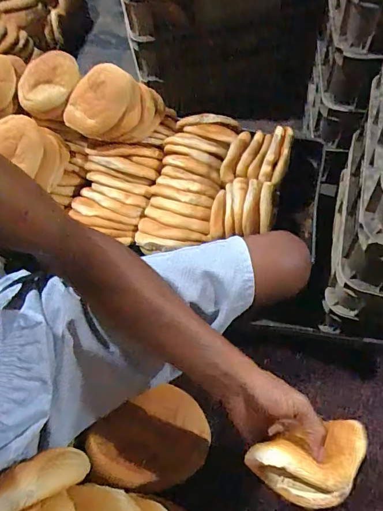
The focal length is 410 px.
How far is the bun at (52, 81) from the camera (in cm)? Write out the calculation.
Opposite edges: (62, 51), (33, 117)
Physical size ≈ 16.0 cm
Size in the image = √((62 - 33)² + (117 - 51)²) = 72 px
Depth = focal length × physical size / size in the image = 410 × 16.0 / 72 = 91.1 cm
